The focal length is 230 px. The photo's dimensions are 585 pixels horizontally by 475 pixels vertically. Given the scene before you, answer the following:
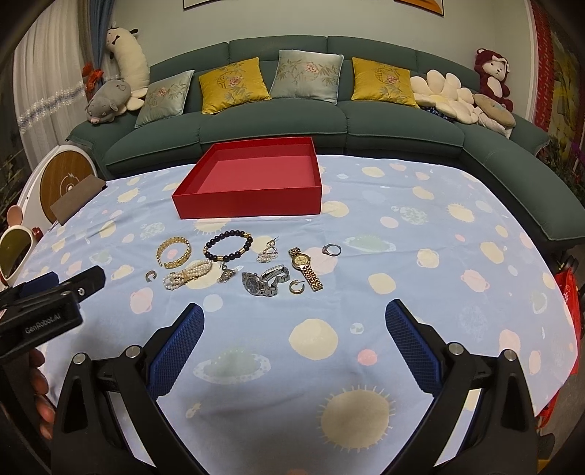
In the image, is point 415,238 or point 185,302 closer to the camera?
point 185,302

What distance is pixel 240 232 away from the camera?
31.9 cm

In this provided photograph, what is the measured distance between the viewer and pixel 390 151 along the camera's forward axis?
963 millimetres

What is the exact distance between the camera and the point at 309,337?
0.673ft

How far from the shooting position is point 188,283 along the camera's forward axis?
25.8 cm

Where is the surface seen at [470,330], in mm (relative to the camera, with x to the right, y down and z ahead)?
(204, 108, 181)

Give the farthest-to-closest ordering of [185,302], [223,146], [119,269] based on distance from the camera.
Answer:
[223,146] > [119,269] > [185,302]

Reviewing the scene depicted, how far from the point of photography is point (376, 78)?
1.05m

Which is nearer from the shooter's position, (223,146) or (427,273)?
(427,273)

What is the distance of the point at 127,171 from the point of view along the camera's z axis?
1.02 m

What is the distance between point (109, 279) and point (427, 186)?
2.013 ft

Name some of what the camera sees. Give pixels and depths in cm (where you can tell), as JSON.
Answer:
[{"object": "ring", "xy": [332, 250]}, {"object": "red box", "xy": [249, 199], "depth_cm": 32.7}, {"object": "gold link bangle", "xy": [174, 252]}, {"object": "gold watch", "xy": [306, 267], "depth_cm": 27.1}, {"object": "small hoop earring", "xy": [295, 286]}, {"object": "dark beaded bracelet", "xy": [229, 247]}]

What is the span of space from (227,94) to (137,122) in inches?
27.62

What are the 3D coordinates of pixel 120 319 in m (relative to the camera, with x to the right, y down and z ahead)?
(-0.222, 0.107, 0.211)

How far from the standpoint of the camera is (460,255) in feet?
0.87

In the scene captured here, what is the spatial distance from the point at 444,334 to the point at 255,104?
1.28 metres

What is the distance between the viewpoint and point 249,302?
0.24 metres

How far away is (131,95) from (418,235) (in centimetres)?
189.1
